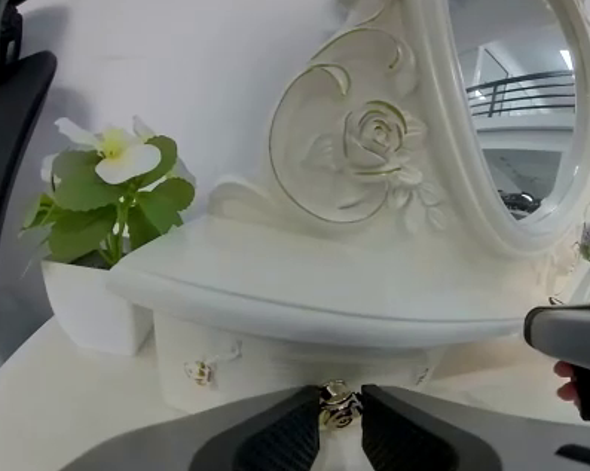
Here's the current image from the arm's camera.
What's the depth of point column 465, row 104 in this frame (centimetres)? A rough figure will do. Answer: approximately 17 centimetres
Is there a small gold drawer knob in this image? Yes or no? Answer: yes
